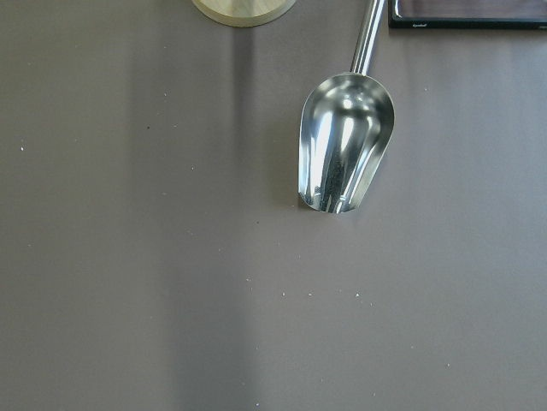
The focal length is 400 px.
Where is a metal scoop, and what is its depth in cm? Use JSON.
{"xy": [348, 116], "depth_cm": 42.6}
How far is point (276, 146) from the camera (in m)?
0.450
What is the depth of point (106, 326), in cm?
43.9
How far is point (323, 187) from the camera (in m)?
0.431
